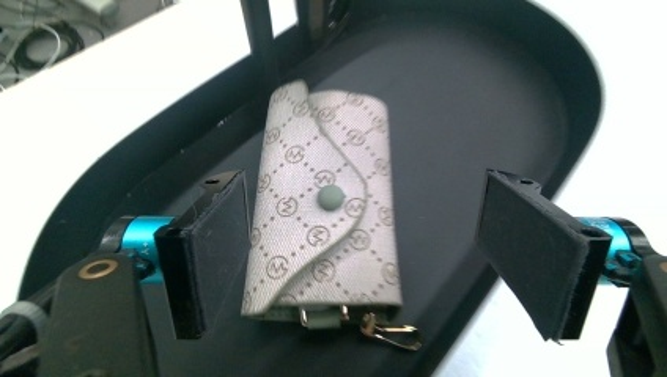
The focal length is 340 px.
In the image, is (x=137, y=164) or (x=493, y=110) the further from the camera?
(x=493, y=110)

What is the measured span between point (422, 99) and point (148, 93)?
0.17 meters

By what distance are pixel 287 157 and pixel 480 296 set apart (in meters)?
0.10

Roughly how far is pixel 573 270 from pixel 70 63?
11.78 inches

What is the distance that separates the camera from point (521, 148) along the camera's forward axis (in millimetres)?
187

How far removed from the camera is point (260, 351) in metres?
0.14

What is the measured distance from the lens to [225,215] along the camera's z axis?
89 millimetres

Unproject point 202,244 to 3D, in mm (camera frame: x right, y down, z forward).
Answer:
(-29, 12, 75)

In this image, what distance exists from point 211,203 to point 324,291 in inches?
2.33

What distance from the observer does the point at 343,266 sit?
12.8 cm

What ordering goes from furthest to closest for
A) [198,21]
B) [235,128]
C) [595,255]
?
[198,21]
[235,128]
[595,255]

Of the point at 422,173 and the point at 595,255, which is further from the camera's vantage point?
the point at 422,173

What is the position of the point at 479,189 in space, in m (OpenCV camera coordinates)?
(0.074, 0.000, 0.175)

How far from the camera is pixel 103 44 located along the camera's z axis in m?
0.24

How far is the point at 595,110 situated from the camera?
17.1 cm

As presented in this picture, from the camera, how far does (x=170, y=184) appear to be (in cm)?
16.8

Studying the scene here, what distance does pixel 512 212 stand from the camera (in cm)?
9.0

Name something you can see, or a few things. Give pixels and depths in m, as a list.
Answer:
- black oval tray [502,87]: 0.206 m
- key pouch [321,211]: 0.132 m
